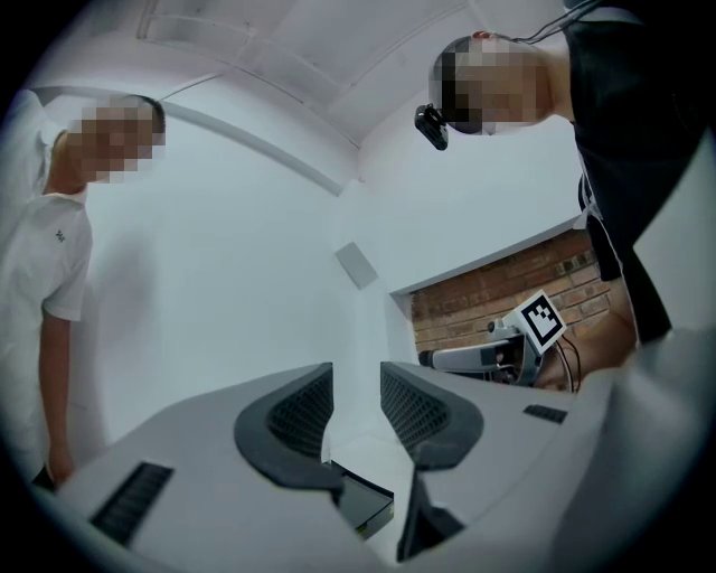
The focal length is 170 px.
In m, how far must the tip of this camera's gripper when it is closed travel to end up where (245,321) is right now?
0.536

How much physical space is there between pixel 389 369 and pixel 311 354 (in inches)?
23.02

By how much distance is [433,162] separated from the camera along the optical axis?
0.777m

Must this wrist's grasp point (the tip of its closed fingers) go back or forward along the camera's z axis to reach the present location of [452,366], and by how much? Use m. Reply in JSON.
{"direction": "forward", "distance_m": 0.056}

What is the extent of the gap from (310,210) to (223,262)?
52.8 centimetres

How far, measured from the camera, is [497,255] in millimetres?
517

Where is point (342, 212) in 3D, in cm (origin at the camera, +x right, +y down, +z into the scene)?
(-8.6, -42.9, 94.4)

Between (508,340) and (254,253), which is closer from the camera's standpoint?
(508,340)

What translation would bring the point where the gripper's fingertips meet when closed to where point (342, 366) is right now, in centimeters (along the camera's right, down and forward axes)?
(-7.1, 30.0, 57.3)

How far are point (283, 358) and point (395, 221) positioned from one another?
838 millimetres

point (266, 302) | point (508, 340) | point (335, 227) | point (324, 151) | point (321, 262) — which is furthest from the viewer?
point (324, 151)

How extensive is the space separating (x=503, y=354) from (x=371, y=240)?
0.789 metres

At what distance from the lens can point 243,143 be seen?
64.6 centimetres

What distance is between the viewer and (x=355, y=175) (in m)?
1.219

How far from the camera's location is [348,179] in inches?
44.15

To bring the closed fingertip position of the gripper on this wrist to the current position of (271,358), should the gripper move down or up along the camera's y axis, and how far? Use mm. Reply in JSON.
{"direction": "down", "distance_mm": 195}

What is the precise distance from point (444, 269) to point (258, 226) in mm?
776

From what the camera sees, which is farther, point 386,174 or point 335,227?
point 386,174

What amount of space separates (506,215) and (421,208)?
39.5cm

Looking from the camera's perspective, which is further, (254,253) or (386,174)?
(386,174)

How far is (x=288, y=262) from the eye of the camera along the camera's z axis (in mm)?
669

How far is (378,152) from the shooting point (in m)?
1.189

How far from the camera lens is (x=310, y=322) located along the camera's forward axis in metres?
0.653

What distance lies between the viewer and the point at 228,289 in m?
0.478

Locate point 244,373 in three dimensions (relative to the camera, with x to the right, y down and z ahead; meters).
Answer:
(-0.349, 0.274, 0.429)

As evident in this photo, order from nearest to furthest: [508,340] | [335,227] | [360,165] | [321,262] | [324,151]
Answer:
[508,340]
[321,262]
[335,227]
[324,151]
[360,165]

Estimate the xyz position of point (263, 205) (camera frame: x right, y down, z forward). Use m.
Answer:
(-0.422, -0.357, 0.660)
